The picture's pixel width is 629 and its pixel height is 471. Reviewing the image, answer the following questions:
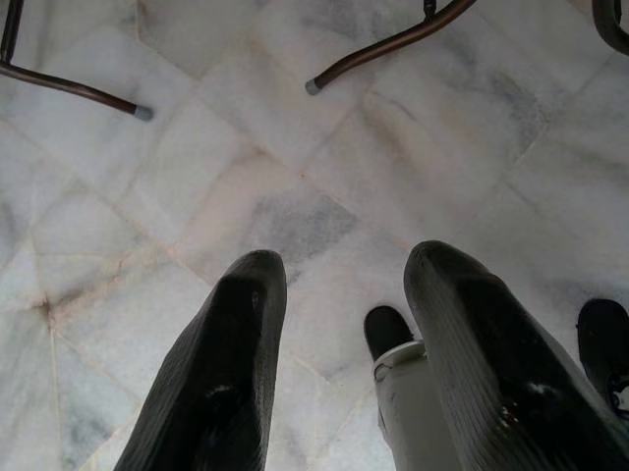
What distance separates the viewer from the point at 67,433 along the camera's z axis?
0.709m

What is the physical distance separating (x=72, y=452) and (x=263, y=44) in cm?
83.9

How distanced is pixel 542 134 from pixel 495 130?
0.255ft

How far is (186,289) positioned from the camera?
28.33 inches

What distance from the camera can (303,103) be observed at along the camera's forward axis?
749mm

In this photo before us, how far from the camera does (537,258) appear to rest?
0.652 m

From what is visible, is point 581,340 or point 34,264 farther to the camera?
point 34,264

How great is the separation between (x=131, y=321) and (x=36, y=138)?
1.482ft

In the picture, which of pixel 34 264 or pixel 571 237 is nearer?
pixel 571 237

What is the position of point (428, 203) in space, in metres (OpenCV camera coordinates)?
(0.195, -0.054, 0.688)

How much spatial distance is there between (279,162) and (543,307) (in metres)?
0.515

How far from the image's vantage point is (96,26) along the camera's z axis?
2.822 feet

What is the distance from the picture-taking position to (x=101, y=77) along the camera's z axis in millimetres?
835

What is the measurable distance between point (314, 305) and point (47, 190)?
1.952 feet

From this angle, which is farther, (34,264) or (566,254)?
(34,264)

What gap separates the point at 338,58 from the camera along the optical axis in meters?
0.756

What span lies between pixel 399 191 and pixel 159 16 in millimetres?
637

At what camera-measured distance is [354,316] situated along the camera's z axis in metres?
0.671

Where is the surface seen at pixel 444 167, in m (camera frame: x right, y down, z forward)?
(0.227, -0.119, 0.695)

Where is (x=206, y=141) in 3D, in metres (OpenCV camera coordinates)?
(-0.210, -0.180, 0.765)

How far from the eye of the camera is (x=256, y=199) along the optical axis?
0.730 metres
